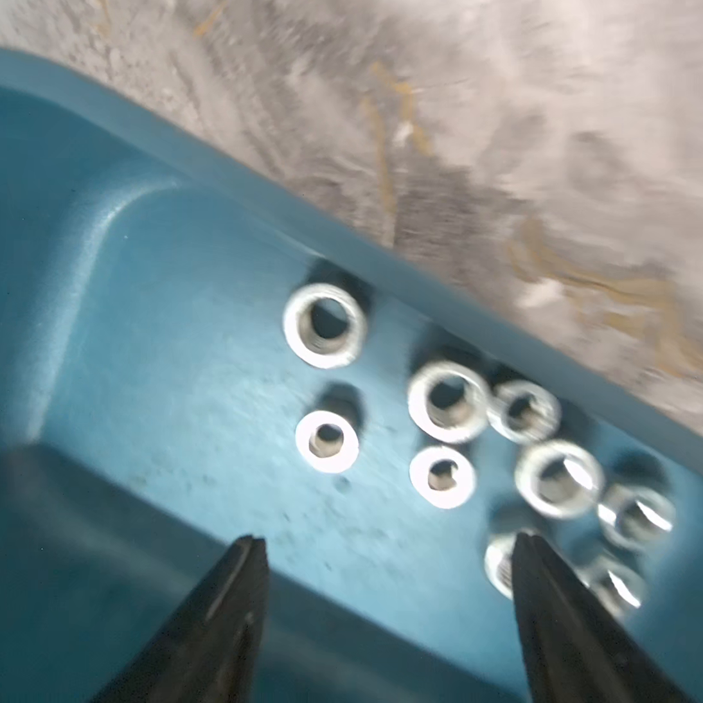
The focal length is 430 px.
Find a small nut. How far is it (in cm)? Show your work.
Position in the image: (523, 412)
Opposite edges: (493, 397), (557, 429)
Size in pixels = √((557 − 493)² + (429 − 397)²) = 72 px
Real size ≈ 2.3 cm
Distance from the camera = focal length × real size / size in pixels = 430 × 2.3 / 72 = 13.7 cm
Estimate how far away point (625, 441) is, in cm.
14.1
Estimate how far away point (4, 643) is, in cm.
11.4
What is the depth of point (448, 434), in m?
0.138
